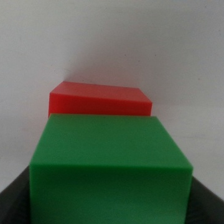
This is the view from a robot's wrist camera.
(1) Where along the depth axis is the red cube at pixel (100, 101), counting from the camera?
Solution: Approx. 156 mm
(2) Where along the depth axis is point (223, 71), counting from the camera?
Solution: Approx. 183 mm
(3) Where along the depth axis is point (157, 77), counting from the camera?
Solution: Approx. 182 mm
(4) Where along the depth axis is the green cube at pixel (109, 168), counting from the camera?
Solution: Approx. 96 mm
